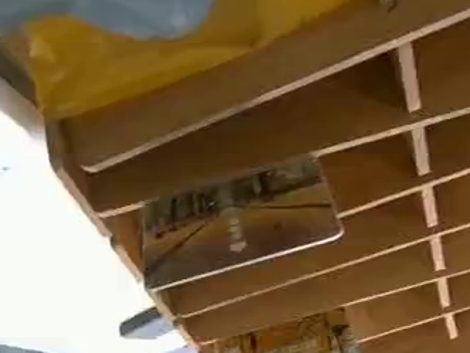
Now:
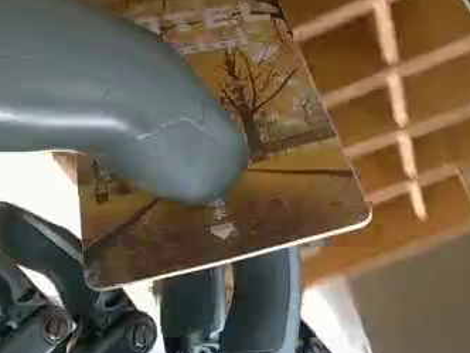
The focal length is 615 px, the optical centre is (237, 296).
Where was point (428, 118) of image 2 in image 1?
[463, 269]
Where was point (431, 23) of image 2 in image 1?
out of view
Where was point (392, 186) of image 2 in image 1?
[430, 314]
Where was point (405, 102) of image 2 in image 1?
[443, 256]
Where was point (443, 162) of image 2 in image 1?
out of view
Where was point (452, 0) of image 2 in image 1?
out of view
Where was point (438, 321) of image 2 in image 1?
out of view
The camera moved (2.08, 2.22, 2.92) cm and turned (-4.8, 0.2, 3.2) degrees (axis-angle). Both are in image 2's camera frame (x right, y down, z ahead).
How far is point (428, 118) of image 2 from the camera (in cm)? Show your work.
Same point in image 1: (463, 269)
Lens distortion: small
Corrected for the turn = (463, 269) rotated by (4.8, -0.2, -3.2) degrees = (459, 205)
Disparity in y = 205 − 118 = 87 px
Pixels from centre = 205 − 296 = -91 px
Depth = (focal length × move down − pixels from centre × move ahead) / disparity = (615 × 2.22 − (-91) × 2.92) / 87 = (1365.3 − (-265.72)) / 87 = 1631.02 / 87 = 18.7 cm
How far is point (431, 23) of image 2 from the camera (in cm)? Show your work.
Same point in image 1: out of view, so can't triangulate
Estimated depth ≈ 17.7 cm
